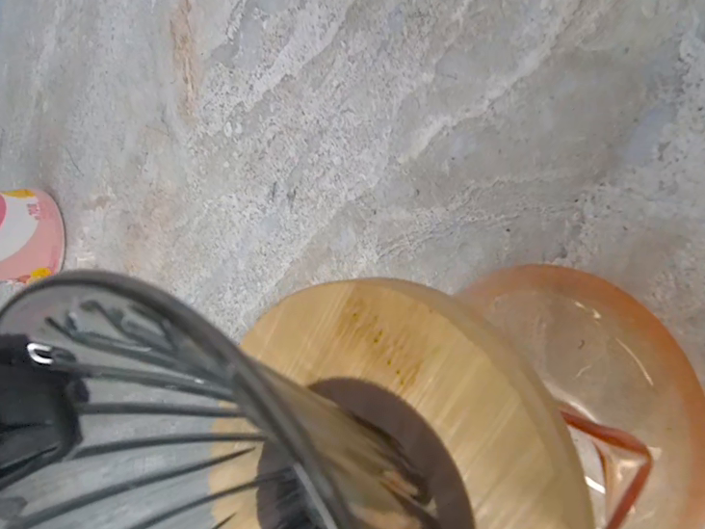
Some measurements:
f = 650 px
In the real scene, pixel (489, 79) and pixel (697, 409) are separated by 12.3cm, point to point.
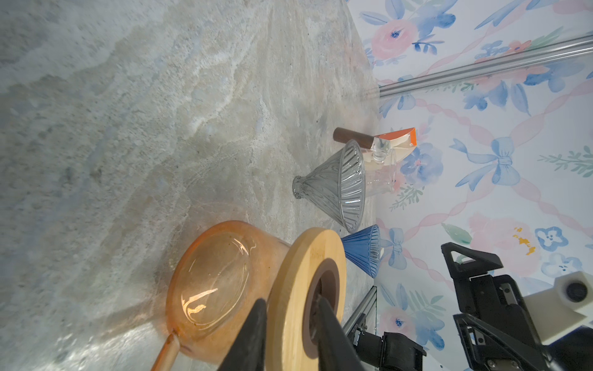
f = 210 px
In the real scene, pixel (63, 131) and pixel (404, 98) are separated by 95.7cm, point to point.
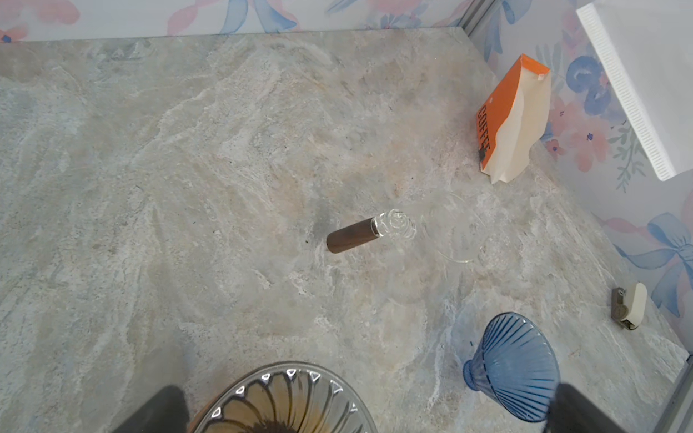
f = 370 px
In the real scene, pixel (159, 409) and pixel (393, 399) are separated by 34.8cm, point to point.
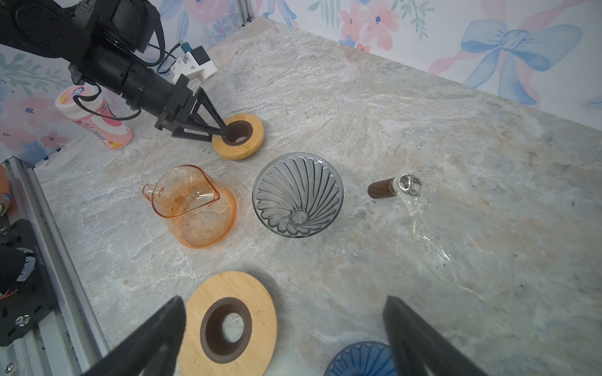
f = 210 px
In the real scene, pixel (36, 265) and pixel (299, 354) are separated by 42.2cm, point to point.
